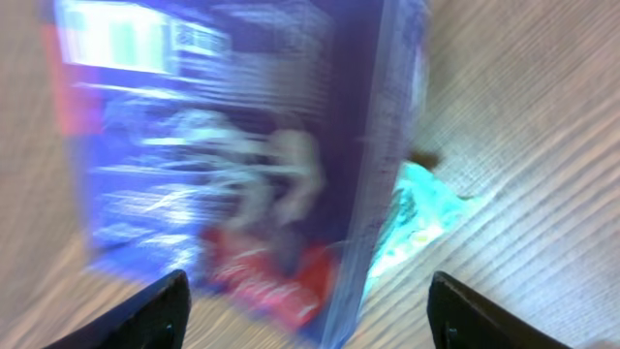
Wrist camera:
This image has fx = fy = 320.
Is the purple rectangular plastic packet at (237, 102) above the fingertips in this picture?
Yes.
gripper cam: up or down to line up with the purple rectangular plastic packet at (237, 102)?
Up from the camera's view.
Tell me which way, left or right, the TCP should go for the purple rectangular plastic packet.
Left, as far as I can tell.
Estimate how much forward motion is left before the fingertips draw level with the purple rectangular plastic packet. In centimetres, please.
8.4 cm ahead.
